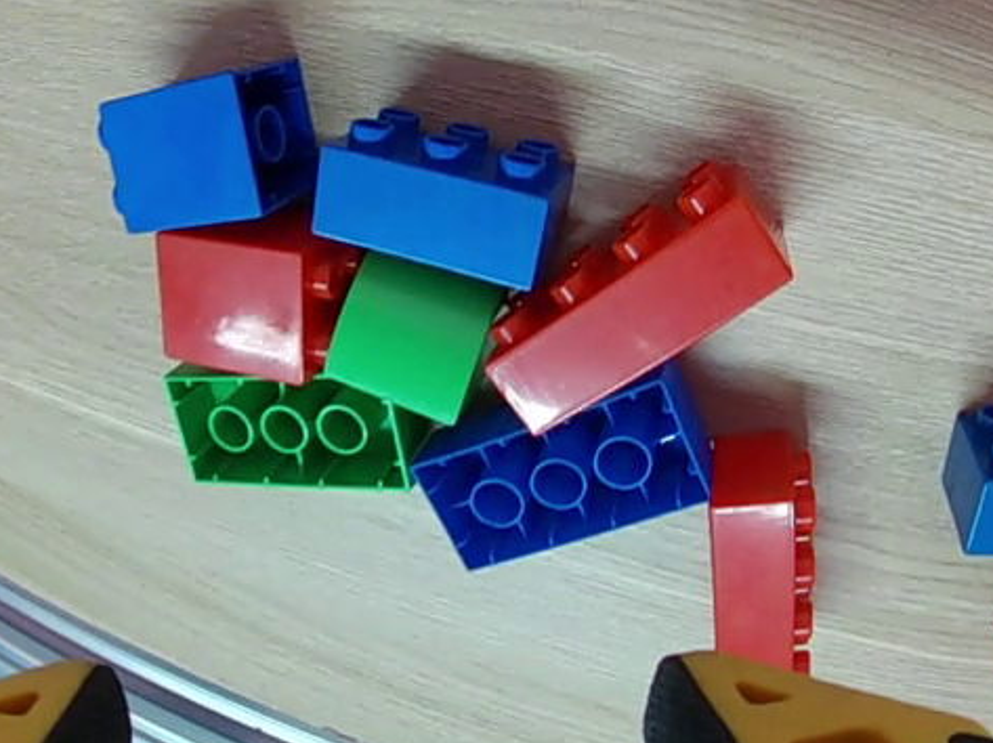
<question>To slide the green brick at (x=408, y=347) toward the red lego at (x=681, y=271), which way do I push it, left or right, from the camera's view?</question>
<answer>Right</answer>
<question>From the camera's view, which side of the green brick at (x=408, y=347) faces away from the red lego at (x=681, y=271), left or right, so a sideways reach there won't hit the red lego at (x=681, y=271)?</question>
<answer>Left</answer>
